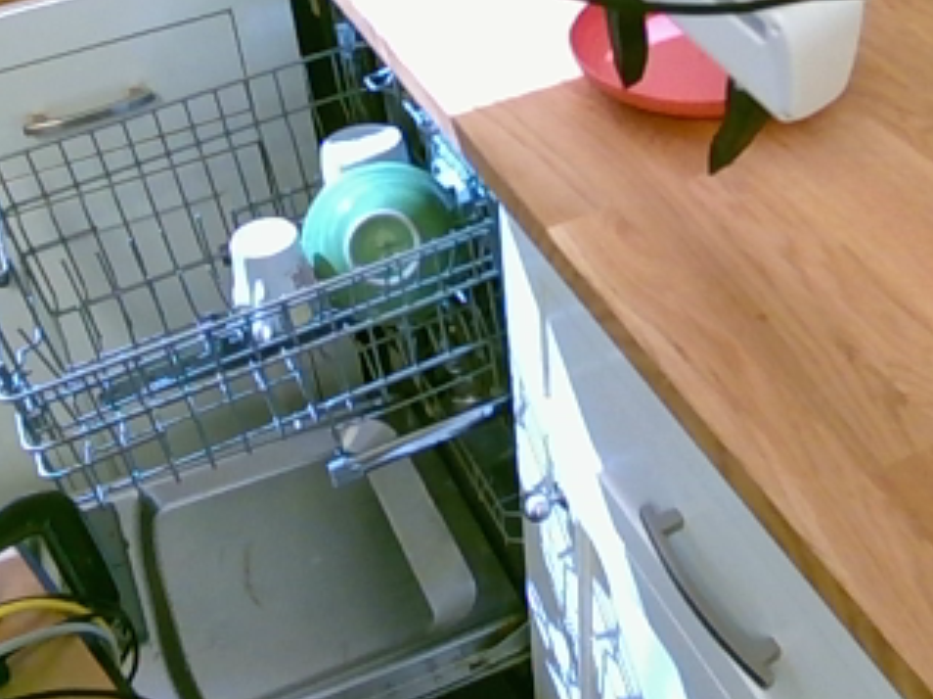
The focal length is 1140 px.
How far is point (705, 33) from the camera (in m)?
0.60
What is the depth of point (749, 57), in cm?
57.4
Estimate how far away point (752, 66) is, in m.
0.58
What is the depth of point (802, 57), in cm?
53.1
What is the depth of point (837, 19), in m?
0.53
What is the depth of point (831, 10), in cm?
52.5
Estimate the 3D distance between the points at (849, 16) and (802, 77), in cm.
3.5
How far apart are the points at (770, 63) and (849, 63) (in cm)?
3.7
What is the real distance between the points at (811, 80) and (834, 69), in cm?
1.4
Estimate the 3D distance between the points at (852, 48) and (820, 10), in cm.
3.7
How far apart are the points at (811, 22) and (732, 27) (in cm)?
5.9
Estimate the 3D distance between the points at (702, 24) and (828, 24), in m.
0.08
